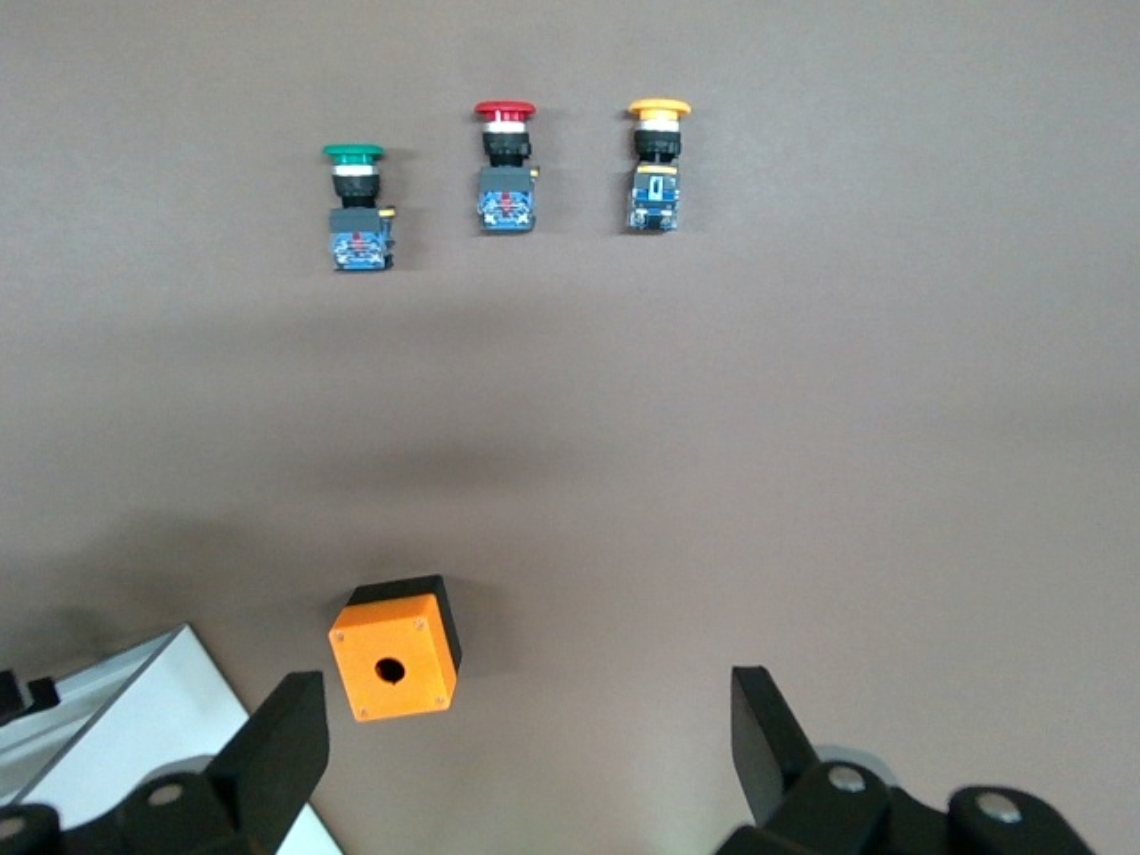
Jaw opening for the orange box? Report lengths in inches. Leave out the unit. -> 3.5
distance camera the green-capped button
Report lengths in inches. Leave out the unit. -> 17.3
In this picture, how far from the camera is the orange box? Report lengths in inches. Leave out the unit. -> 19.1
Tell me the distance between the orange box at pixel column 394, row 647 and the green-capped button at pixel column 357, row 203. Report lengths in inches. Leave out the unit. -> 11.9
